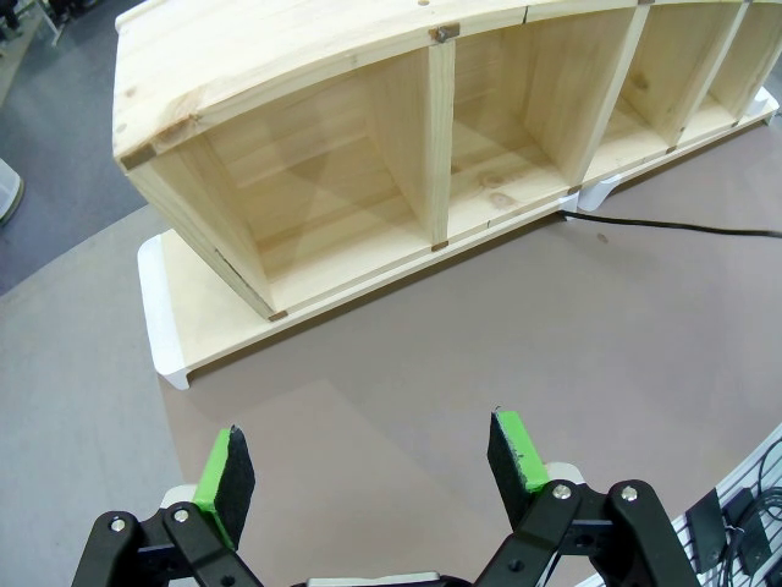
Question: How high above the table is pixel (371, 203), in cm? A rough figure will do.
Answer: 7 cm

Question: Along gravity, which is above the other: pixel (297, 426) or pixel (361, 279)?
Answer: pixel (361, 279)

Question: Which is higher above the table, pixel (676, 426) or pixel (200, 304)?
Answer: pixel (200, 304)

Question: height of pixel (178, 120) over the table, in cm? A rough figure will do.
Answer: 34 cm

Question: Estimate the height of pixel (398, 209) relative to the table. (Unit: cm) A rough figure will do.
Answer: 7 cm

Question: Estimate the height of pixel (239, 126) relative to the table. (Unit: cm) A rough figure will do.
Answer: 16 cm

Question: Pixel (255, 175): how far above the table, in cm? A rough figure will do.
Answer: 8 cm

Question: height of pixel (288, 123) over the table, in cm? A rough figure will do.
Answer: 14 cm

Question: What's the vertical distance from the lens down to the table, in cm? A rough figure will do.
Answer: 49 cm

